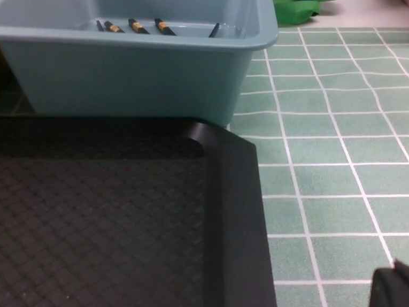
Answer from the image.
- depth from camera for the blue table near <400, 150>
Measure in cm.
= 39.0
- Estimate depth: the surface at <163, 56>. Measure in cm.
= 36.7
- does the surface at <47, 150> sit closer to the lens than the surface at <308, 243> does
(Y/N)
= N
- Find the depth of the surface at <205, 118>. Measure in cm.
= 41.9
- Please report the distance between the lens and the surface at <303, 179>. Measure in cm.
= 36.4
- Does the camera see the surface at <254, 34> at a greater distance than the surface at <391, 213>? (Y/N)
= Y
